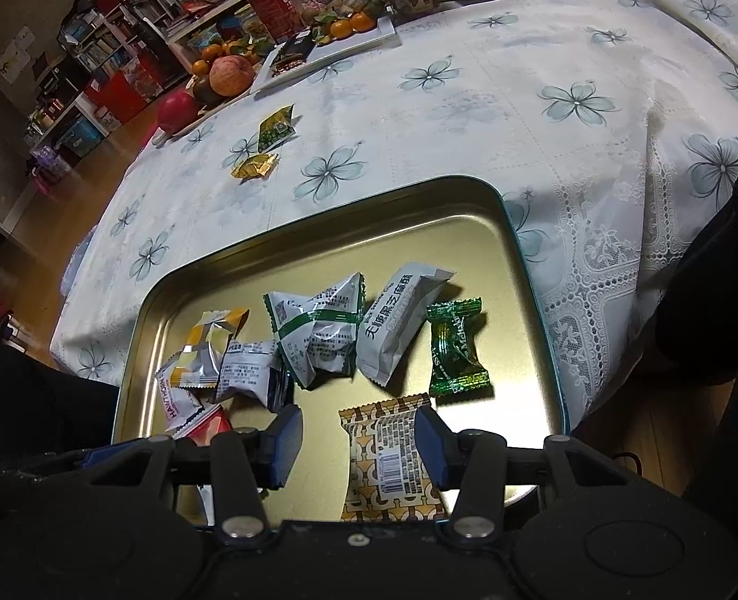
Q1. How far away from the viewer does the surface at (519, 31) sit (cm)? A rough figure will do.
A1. 40

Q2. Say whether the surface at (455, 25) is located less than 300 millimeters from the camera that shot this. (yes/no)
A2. No.

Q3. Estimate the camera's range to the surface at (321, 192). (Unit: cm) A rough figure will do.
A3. 35

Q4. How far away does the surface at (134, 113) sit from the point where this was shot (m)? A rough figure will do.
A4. 2.42

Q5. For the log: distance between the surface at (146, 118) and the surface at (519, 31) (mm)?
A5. 2692

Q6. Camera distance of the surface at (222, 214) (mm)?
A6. 406

